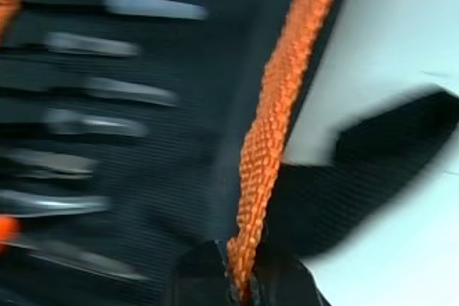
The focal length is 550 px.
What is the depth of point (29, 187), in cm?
13.6
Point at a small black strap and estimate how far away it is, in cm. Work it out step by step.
Position in the image: (361, 168)
Edge pixels: (338, 134), (381, 207)
Size in the image = √((381 - 338)² + (207 - 134)²) = 85 px
Real size ≈ 1.8 cm
Depth = focal length · real size / size in the image = 550 · 1.8 / 85 = 11.6 cm
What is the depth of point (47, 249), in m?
0.126
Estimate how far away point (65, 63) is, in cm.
15.5
